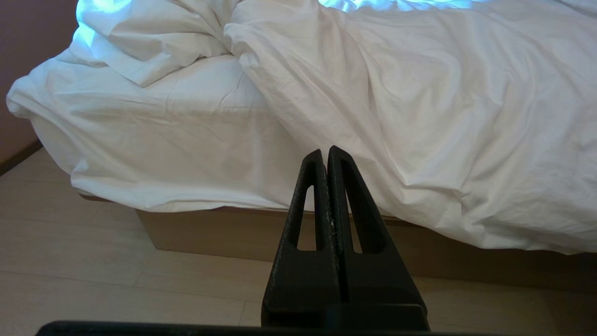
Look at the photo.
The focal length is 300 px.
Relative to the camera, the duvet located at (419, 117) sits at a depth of 43.4 centimetres.
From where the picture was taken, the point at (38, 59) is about 143.5 centimetres away.
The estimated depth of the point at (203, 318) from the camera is 78.6 centimetres.
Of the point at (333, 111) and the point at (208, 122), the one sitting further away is the point at (208, 122).
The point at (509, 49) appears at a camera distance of 49.8 centimetres.
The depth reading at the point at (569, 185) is 41.4 centimetres.
